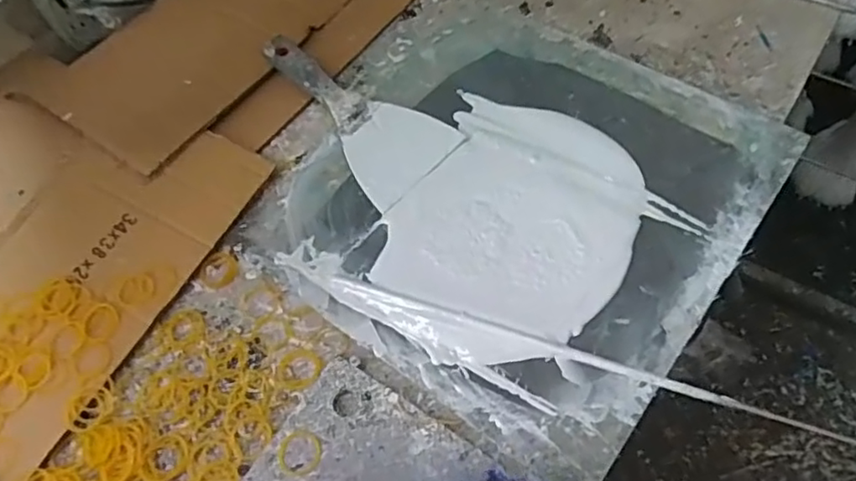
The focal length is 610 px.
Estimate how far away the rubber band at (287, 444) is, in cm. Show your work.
Edge pixels: (299, 429), (299, 476)
Real size across the line of sight ≈ 3.2 cm
Size in pixels = 476 - 429 = 47 px
Distance = focal length · real size / size in pixels = 610 · 3.2 / 47 = 41.5 cm
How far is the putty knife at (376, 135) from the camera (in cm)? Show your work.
Edge pixels: (274, 36), (412, 187)
Real size across the line of sight ≈ 18.4 cm
Size in pixels = √((412 - 274)² + (187 - 36)²) = 205 px
Distance = focal length · real size / size in pixels = 610 · 18.4 / 205 = 54.8 cm
